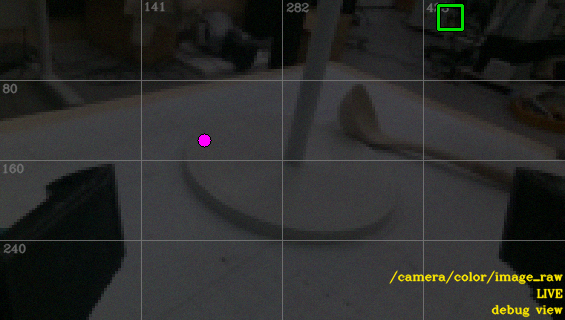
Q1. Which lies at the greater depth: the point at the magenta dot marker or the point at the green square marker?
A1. The point at the green square marker.

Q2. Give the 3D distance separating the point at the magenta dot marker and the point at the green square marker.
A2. About 185.6 inches.

